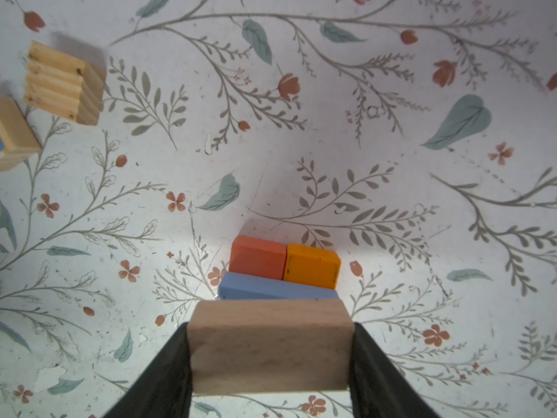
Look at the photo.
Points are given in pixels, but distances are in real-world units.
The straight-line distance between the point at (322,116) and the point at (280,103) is 2.4 cm.
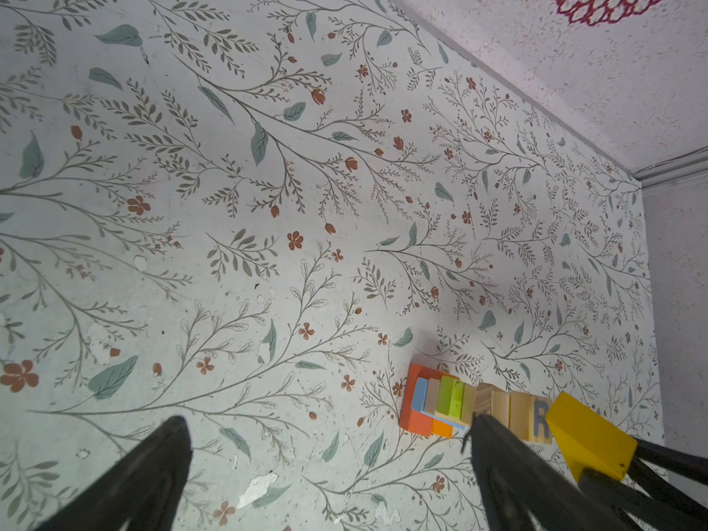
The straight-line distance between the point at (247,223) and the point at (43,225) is 13.8 cm.
